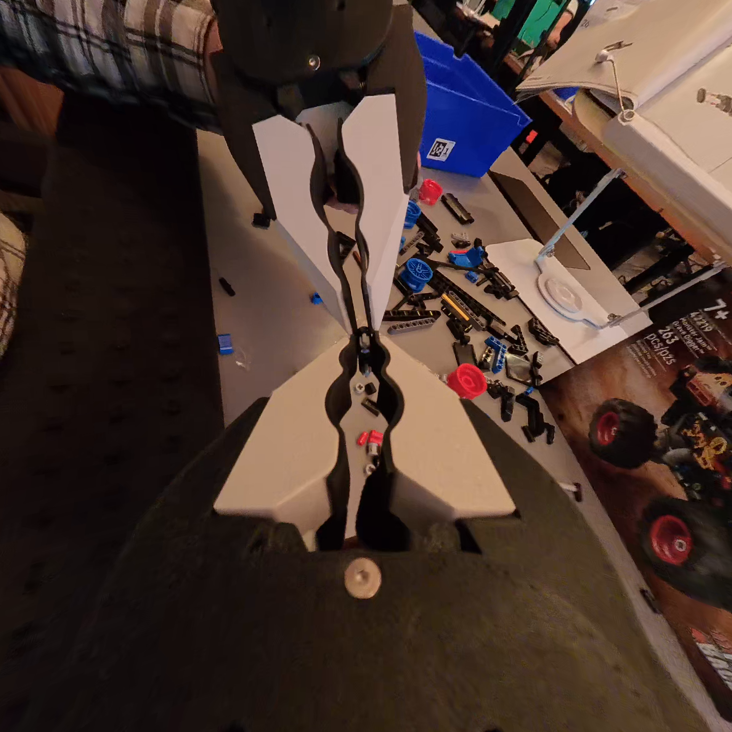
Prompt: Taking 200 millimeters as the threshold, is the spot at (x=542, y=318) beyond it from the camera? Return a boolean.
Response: True

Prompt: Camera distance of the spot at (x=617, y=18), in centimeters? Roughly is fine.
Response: 35

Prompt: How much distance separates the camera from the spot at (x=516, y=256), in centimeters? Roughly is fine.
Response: 46

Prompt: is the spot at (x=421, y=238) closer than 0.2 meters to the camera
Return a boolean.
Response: False

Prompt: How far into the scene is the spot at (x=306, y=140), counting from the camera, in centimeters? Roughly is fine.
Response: 14

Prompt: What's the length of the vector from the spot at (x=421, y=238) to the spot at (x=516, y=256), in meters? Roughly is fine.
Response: 0.17

